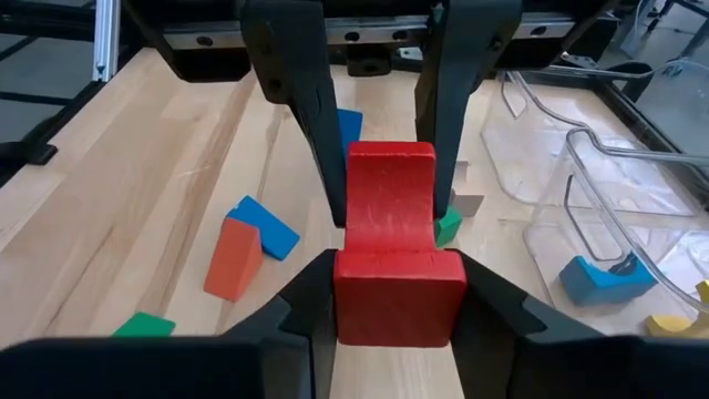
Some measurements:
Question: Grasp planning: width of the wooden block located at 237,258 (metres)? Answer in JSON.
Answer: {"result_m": 0.035}

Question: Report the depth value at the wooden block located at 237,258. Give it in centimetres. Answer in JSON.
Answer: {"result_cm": 27.0}

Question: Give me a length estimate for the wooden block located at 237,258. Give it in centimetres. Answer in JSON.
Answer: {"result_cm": 5.7}

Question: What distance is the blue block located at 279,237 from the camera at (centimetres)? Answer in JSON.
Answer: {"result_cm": 30.6}

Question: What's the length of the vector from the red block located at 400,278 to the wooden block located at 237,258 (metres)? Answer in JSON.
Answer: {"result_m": 0.211}

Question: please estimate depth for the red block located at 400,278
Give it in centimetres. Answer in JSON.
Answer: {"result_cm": 8.5}

